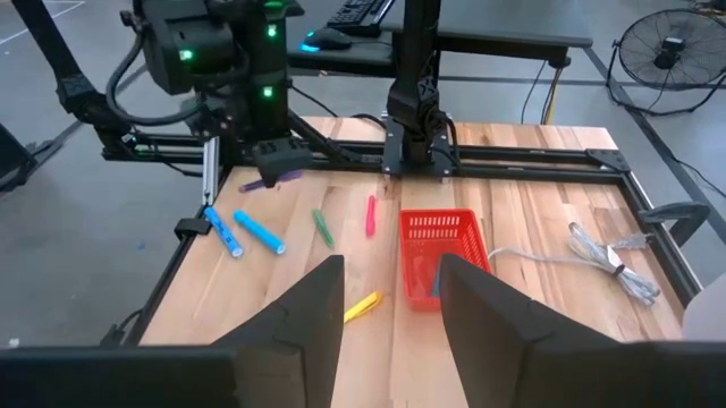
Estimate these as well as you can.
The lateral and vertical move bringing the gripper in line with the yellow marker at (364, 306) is 0 cm left and 25 cm down.
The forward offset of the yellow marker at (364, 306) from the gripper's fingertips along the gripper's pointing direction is 33 cm.
